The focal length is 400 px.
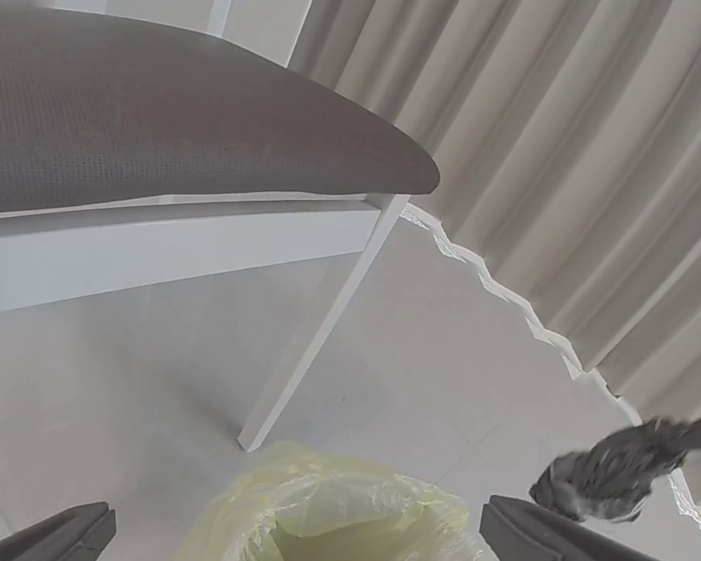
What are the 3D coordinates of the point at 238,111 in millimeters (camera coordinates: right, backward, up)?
(-56, -196, 88)

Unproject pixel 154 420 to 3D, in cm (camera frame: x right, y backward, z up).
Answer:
(-26.8, -49.3, -19.4)

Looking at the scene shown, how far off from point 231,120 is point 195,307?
0.583m

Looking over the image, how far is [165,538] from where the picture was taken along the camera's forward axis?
1.248 ft

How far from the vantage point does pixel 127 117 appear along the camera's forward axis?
13.4 cm

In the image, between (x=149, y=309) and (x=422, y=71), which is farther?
(x=422, y=71)

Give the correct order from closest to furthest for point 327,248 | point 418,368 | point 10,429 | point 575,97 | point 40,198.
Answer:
point 40,198, point 327,248, point 10,429, point 418,368, point 575,97

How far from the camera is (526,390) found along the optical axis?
1.007 meters

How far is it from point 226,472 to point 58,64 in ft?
1.639

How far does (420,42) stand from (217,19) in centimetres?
129.7

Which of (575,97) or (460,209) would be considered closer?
(575,97)

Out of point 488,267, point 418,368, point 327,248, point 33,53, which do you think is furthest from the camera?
point 488,267

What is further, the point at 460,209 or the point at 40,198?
the point at 460,209

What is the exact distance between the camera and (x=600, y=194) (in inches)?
47.48

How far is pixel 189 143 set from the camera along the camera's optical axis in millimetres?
149

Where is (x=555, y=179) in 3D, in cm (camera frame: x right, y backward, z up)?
(67.0, -124.9, 32.9)

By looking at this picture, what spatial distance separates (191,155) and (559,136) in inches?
55.63

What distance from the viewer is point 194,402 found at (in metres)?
0.548

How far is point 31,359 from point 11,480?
188 mm

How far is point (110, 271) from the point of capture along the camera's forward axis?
7.02 inches

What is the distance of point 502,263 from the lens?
4.578 ft

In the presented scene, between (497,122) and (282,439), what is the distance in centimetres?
133.0

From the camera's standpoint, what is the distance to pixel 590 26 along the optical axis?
3.508 ft
